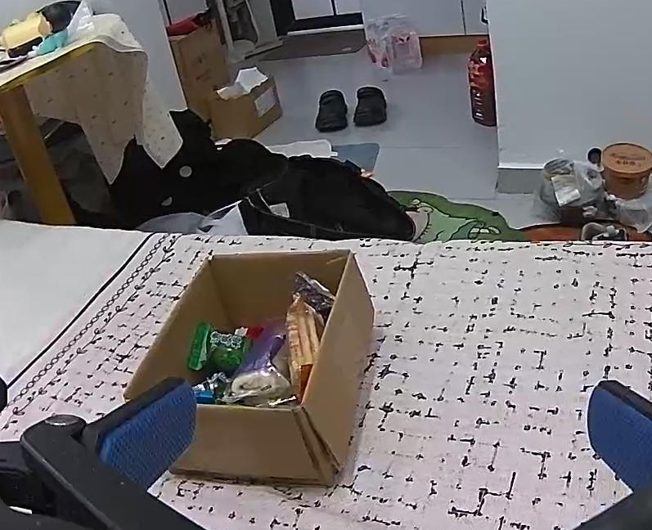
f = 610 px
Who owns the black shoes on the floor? Can't tell from the photo.
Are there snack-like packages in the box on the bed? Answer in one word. Yes
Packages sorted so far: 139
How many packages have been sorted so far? So far, 139 packages have been sorted.
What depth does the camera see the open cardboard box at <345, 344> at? ~0.499 m
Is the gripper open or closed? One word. Open
